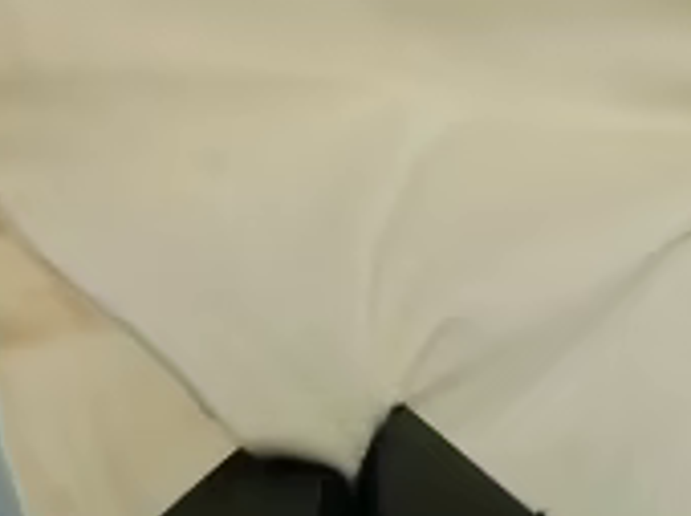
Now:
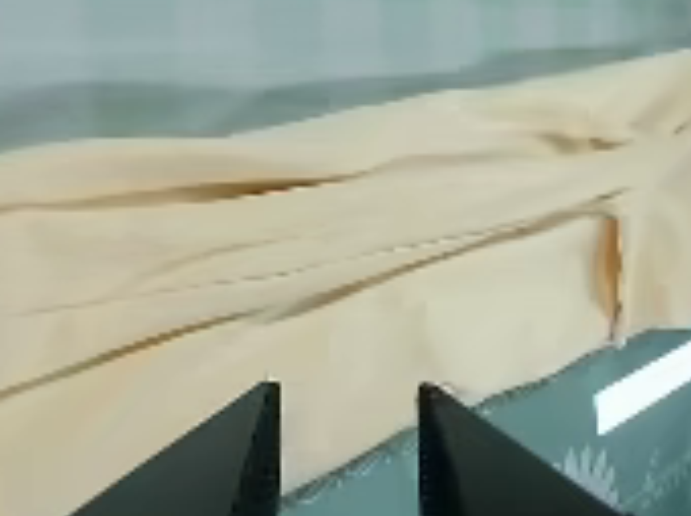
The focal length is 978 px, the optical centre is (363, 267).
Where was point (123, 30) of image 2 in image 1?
out of view
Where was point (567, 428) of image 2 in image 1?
out of view
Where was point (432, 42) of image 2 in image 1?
out of view
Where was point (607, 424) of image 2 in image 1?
out of view
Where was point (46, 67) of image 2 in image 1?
out of view
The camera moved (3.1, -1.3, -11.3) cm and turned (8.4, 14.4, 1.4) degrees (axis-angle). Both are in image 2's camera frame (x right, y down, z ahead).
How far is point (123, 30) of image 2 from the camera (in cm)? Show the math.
In image 1: out of view, so can't triangulate
Depth ~ 34.3 cm
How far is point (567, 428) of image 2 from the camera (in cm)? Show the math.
In image 1: out of view, so can't triangulate
Depth ~ 58.3 cm
